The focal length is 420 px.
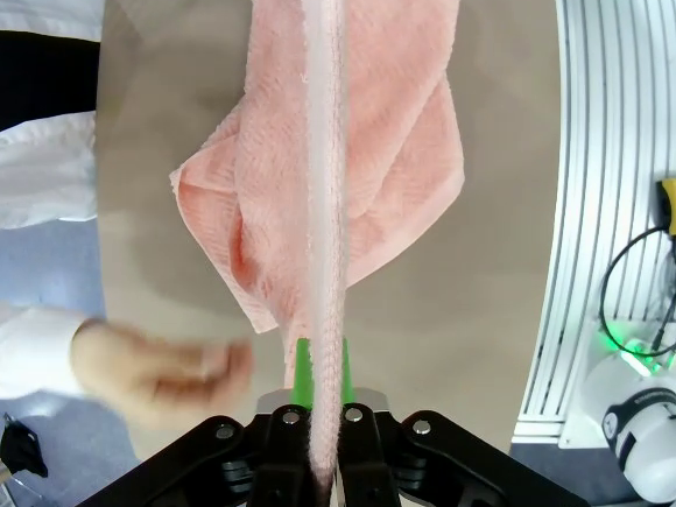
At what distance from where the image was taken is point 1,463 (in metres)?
1.773

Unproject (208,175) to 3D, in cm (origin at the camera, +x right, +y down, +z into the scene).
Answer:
(-15.3, -9.2, 47.5)

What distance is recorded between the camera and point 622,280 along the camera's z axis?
0.547 meters

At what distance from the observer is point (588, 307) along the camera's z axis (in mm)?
570

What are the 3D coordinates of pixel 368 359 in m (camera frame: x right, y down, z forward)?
(0.038, 0.129, 0.500)

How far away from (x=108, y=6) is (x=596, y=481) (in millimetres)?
2291

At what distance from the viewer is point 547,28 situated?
381mm

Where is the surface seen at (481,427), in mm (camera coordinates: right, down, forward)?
(187, 223, 491)

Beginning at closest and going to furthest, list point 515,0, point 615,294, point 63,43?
point 515,0 < point 63,43 < point 615,294

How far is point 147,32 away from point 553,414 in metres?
0.851

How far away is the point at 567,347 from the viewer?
0.591m

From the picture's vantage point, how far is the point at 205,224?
50.1 cm

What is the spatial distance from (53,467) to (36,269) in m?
1.432

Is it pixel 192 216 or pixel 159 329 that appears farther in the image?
pixel 159 329

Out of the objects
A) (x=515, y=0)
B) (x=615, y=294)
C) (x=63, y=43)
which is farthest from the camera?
(x=615, y=294)

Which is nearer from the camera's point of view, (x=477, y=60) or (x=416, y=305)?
(x=477, y=60)

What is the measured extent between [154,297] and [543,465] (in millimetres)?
1708

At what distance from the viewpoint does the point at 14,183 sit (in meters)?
0.402

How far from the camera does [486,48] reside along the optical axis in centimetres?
40.1

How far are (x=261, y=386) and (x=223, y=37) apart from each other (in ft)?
1.468

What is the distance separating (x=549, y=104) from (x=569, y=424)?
523 millimetres

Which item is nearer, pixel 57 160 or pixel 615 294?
pixel 57 160

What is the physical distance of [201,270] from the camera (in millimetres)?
518
